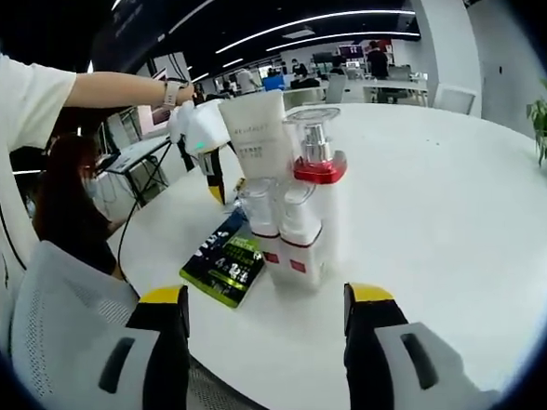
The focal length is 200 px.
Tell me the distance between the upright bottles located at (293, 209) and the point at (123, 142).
607.7 cm
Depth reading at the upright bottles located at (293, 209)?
13.6 cm
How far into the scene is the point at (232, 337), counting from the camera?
16.5 cm
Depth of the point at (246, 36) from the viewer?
344.9 cm
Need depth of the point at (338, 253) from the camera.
18.2 cm
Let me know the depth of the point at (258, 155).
15.9 cm
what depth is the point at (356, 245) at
22.4 cm
